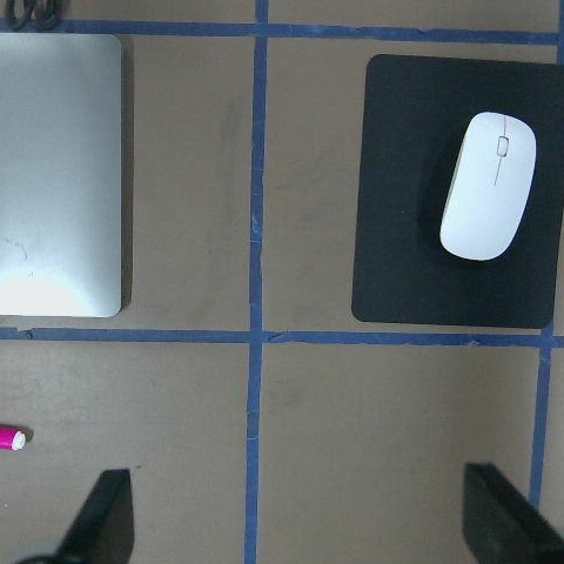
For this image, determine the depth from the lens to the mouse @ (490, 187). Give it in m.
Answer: around 0.413 m
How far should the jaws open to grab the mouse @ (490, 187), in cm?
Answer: around 6.0 cm
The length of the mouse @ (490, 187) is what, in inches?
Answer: around 4.4 in
